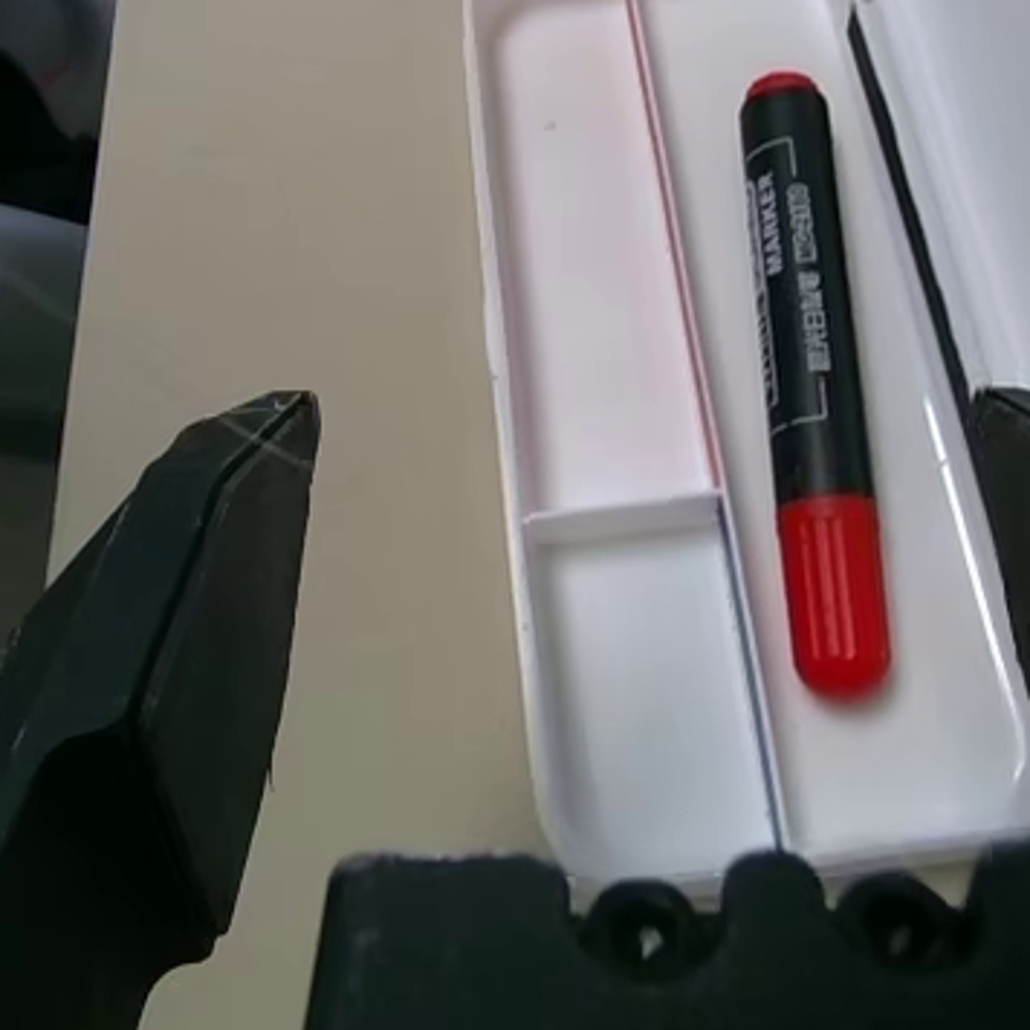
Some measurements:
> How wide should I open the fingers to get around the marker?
0.7 in
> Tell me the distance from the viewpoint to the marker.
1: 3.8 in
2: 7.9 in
2
